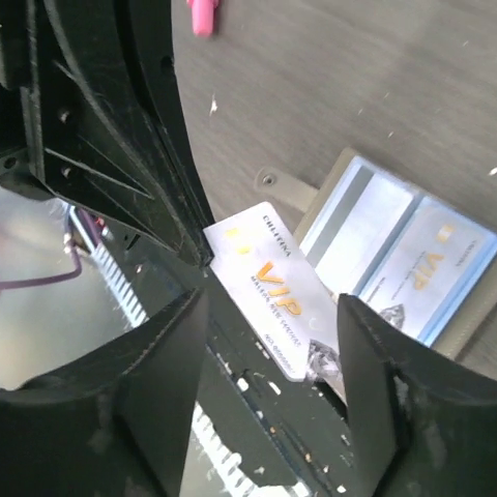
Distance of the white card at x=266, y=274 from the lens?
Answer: 7.3 inches
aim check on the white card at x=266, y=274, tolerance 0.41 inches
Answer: no
